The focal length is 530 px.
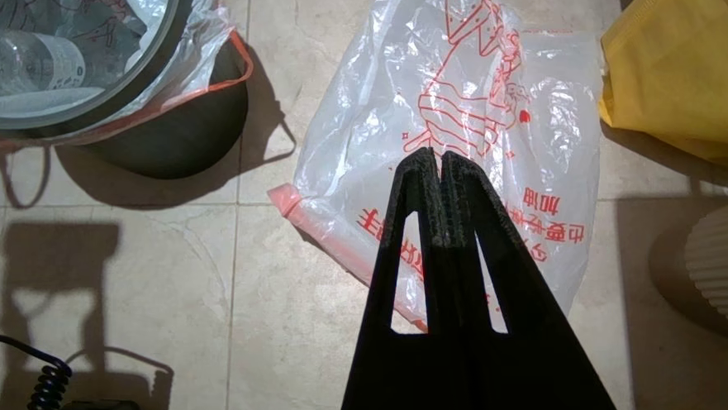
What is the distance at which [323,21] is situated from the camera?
2.357 feet

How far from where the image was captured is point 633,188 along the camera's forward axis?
0.66m

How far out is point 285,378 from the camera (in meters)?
0.64

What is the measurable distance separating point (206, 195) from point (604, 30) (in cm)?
57.4

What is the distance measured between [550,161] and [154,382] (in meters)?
0.53

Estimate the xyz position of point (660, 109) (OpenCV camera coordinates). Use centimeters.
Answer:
(33.0, -10.6, 56.3)

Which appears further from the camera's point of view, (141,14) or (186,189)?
(186,189)

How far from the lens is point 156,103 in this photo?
0.47 meters

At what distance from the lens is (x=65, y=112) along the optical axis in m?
0.44

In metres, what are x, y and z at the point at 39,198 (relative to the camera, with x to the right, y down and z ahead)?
(-0.423, -0.009, 0.711)

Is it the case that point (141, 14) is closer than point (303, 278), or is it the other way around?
point (141, 14)

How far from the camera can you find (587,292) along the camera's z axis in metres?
0.64

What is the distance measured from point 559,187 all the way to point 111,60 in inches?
20.45

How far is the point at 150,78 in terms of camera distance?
0.46 m

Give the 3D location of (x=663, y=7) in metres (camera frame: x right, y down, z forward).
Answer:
(0.309, -0.204, 0.517)

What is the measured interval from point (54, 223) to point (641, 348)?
75.9 cm

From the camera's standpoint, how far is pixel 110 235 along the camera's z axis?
695 mm

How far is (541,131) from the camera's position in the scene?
0.57 meters

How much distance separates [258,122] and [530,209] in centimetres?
36.7

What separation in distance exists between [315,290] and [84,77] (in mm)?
350

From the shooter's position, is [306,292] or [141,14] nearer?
[141,14]
